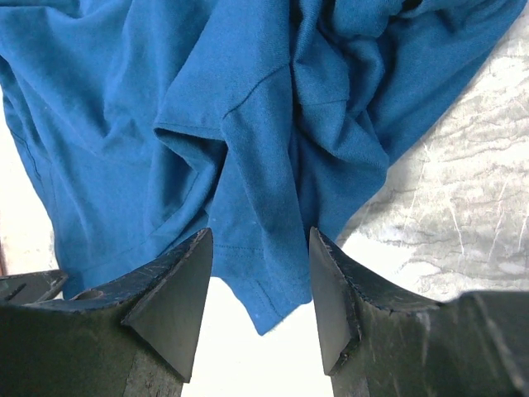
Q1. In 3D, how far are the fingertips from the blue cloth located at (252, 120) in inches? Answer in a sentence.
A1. The distance from the fingertips to the blue cloth is 2.1 inches.

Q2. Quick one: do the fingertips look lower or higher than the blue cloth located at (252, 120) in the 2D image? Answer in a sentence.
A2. In the 2D image, the fingertips appear lower than the blue cloth located at (252, 120).

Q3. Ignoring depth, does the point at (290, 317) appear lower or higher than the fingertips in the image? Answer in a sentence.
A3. In the image, the point at (290, 317) appears lower than the fingertips.

